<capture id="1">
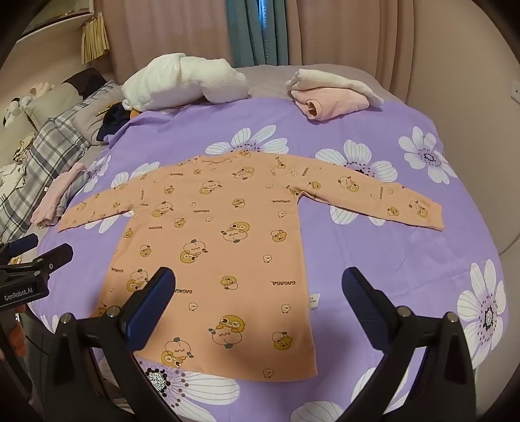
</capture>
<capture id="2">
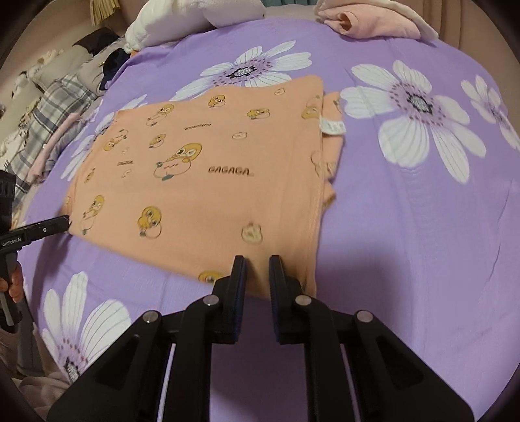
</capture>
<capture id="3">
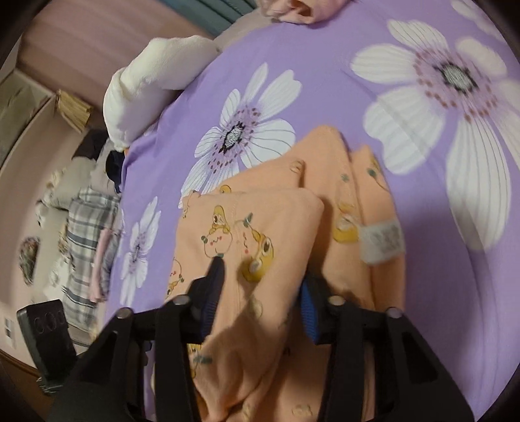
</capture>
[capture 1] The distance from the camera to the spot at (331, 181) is 397 millimetres.
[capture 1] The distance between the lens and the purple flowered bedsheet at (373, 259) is 282 millimetres.
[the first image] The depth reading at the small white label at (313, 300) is 254 millimetres.
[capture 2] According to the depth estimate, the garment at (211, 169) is 156 millimetres from the camera.
